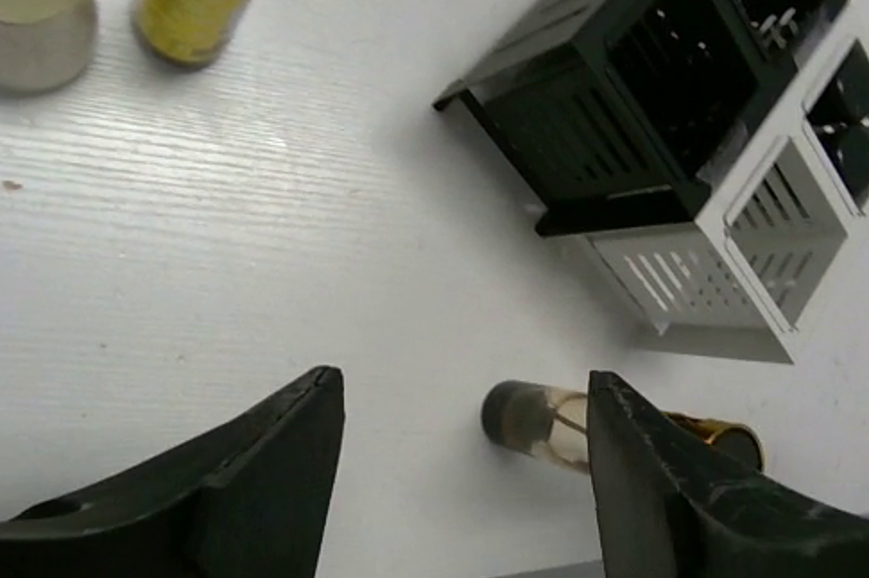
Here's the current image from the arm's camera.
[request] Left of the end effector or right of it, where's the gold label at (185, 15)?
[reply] Hmm, left.
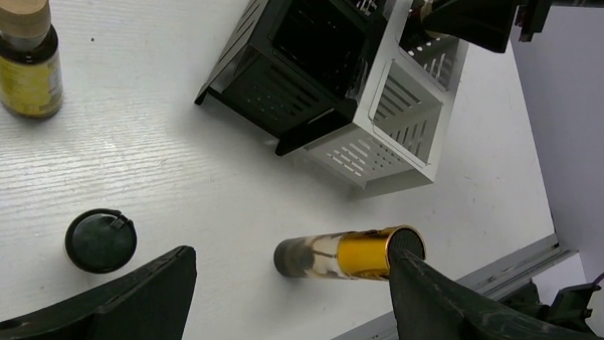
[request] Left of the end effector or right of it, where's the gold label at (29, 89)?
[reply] Hmm, left.
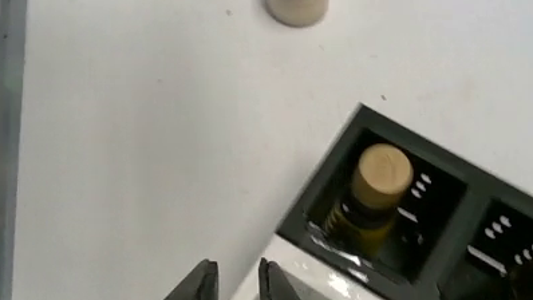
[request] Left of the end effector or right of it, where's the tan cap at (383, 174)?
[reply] Hmm, right.
